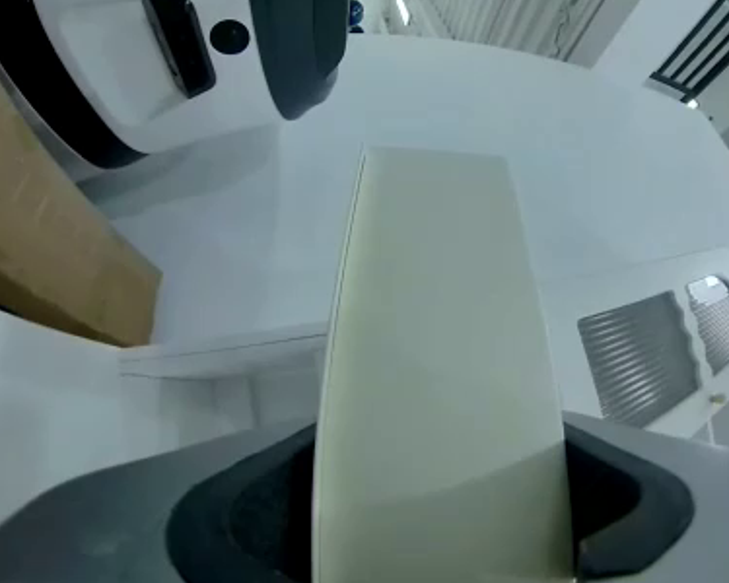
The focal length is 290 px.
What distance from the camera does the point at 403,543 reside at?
7.0cm

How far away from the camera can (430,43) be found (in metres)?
0.89

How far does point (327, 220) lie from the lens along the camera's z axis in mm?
629

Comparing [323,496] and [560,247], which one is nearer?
[323,496]

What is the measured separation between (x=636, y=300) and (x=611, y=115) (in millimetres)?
1117

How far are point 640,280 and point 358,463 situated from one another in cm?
48.8

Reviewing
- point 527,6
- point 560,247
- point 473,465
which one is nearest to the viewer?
point 473,465

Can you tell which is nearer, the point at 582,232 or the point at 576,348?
the point at 576,348

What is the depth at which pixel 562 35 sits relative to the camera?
1145 millimetres

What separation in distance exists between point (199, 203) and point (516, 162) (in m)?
0.82

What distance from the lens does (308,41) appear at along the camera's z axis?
33.8 cm

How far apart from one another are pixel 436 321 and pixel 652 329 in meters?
0.45

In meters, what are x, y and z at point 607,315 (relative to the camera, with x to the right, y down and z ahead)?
(0.325, 0.039, 0.312)

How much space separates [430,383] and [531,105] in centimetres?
112.3

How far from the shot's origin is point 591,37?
2.798ft

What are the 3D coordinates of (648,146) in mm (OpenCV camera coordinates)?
(1179, -624, 793)

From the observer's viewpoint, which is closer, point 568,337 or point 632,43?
point 568,337

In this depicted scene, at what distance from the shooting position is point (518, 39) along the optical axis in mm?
1572

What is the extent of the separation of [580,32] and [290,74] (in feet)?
5.37

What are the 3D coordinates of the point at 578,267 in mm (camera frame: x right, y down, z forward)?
(523, -56, 599)

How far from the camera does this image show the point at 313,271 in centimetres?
59.2

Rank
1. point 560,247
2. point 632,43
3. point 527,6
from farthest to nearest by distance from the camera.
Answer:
1. point 527,6
2. point 632,43
3. point 560,247

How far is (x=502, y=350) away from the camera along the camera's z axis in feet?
0.30
